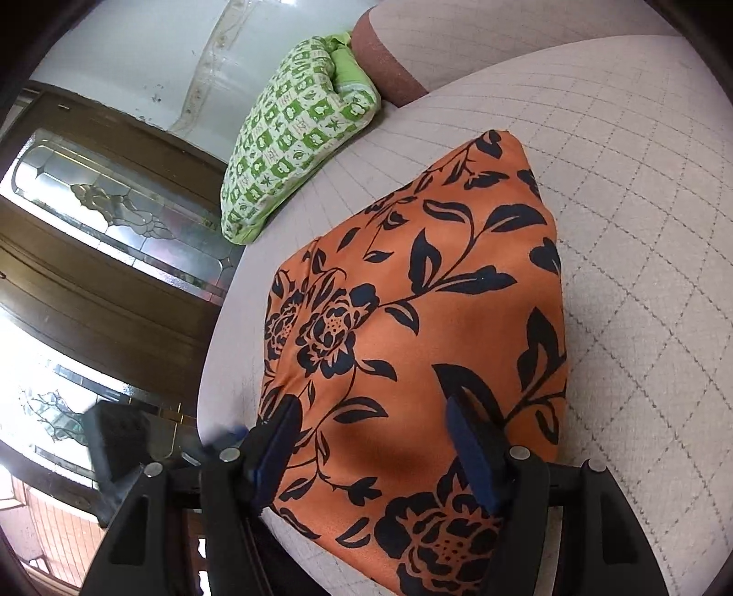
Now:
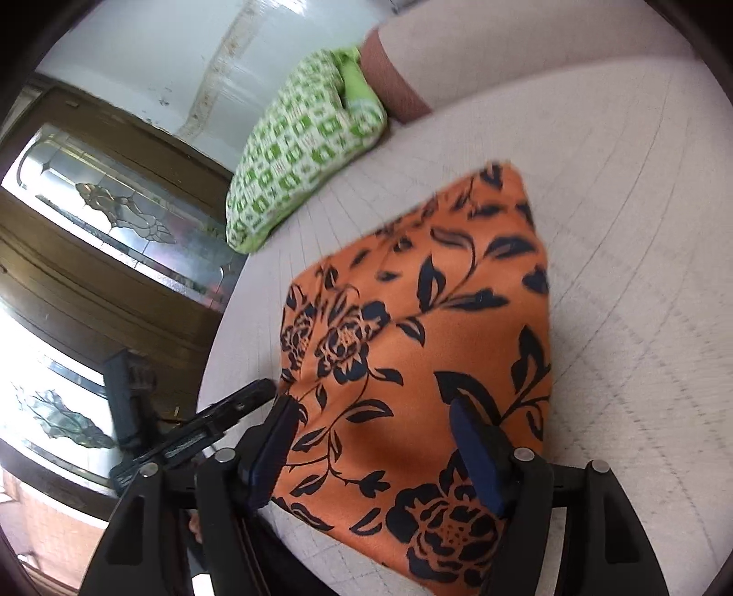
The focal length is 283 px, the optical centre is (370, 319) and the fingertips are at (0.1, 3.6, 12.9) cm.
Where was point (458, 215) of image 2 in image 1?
[454, 186]
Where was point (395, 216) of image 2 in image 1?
[387, 194]
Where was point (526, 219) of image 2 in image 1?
[529, 187]
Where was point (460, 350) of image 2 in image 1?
[458, 339]
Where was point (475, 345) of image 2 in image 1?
[475, 333]
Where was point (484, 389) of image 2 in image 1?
[485, 384]
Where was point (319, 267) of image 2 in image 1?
[307, 251]
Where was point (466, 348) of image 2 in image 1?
[465, 336]
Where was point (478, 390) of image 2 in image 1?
[478, 386]
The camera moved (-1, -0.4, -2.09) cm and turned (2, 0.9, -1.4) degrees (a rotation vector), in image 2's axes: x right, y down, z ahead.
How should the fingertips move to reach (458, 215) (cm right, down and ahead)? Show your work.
Same point in image 1: (454, 186)
Lens distortion: too large to triangulate
Depth by eye ≈ 18.2 cm
Right of the camera ≈ 6.2 cm
Down from the camera ≈ -7.3 cm
Offset = (right, down, depth) − fingertips = (6.2, -7.3, 18.2) − (0.1, 3.6, 12.9) = (6.1, -10.9, 5.3) cm
Would the fingertips close on that exact spot? no
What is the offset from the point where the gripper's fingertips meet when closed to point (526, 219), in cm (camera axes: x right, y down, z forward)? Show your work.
Same point in image 1: (529, 187)
Lens distortion: too large to triangulate
Depth by eye ≈ 15.5 cm
Right of the camera ≈ 10.1 cm
Down from the camera ≈ -6.5 cm
Offset = (right, down, depth) − fingertips = (10.1, -6.5, 15.5) − (0.1, 3.6, 12.9) = (10.0, -10.1, 2.6) cm
Would the fingertips close on that exact spot? no
